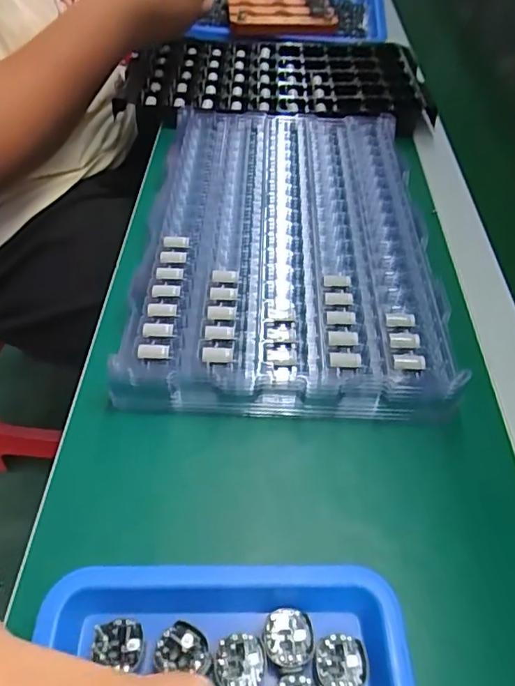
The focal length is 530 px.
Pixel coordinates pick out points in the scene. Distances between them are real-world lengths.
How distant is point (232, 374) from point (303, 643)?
162 mm

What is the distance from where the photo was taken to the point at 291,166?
533 mm

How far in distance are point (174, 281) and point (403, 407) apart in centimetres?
19.3

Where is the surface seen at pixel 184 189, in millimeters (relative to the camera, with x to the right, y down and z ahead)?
(-68, -144, 502)

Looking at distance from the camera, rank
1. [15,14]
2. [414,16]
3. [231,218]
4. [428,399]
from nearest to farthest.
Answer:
[428,399], [231,218], [15,14], [414,16]

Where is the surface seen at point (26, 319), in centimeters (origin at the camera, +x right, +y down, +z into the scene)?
(-26.6, -2.7, 61.5)

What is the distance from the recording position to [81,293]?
0.606 metres

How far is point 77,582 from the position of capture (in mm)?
267

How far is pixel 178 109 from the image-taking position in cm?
59.9

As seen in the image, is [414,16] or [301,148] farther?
[414,16]

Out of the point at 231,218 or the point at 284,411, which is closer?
the point at 284,411

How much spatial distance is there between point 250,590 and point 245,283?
224mm

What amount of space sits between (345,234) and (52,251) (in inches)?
13.71

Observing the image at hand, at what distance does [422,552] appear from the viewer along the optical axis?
322 mm

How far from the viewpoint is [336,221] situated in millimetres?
472

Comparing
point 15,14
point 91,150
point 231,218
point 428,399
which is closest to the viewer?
point 428,399

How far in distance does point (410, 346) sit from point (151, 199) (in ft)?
0.898

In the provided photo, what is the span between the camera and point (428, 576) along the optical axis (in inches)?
12.34

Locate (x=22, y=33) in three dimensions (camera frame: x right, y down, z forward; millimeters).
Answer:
(-246, -326, 561)

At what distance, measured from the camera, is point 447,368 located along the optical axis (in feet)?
1.175

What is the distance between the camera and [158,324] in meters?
0.380

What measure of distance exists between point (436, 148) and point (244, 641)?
551 millimetres

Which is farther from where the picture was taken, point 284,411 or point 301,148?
point 301,148
